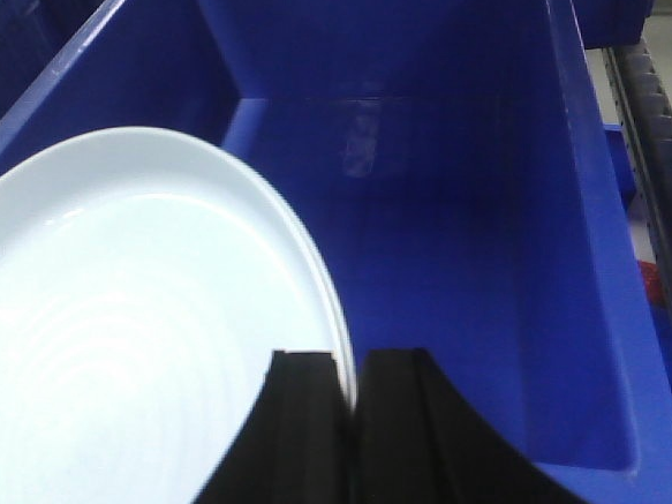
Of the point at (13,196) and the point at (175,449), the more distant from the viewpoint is the point at (13,196).
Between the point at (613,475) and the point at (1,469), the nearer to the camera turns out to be the point at (1,469).
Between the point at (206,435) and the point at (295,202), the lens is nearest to the point at (206,435).
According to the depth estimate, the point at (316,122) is 603 mm from the camera.
